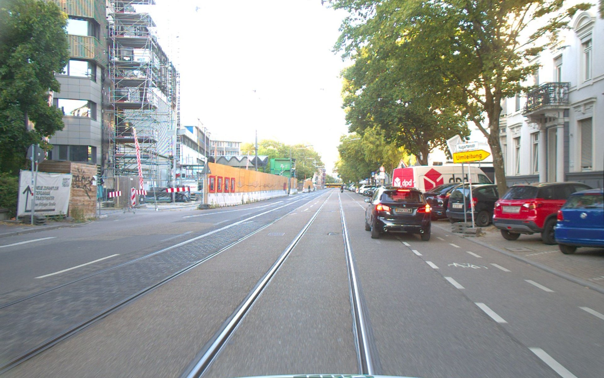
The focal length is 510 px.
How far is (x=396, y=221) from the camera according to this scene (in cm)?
1494

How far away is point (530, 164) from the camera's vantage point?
28677 millimetres

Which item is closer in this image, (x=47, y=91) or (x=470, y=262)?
(x=470, y=262)

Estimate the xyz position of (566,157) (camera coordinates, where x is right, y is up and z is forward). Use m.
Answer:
(12.18, 1.26, 23.86)

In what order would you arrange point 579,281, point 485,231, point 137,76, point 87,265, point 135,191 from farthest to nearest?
point 137,76
point 135,191
point 485,231
point 87,265
point 579,281

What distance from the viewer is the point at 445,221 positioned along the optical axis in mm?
22656

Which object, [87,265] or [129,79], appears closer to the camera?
[87,265]

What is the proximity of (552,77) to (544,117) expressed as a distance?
75.3 inches

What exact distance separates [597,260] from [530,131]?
2004 cm

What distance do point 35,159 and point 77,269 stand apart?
38.7 feet

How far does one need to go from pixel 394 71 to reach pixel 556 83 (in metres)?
9.63

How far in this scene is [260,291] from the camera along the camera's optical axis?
748 cm

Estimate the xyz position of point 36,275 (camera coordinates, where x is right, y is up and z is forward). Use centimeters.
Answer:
(-474, -149, 891)

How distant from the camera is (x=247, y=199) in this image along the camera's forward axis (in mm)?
47101

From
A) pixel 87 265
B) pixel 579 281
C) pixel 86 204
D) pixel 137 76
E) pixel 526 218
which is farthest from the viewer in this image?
pixel 137 76

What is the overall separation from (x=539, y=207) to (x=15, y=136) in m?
18.9

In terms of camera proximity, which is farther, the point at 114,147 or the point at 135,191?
the point at 114,147

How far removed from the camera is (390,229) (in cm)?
1518

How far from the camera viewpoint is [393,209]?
14.7 m

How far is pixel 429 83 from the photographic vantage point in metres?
20.7

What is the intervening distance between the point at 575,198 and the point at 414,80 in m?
10.9

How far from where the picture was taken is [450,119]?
99.1ft

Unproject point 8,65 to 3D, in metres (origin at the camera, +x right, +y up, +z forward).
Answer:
(-11.81, 4.53, 20.07)
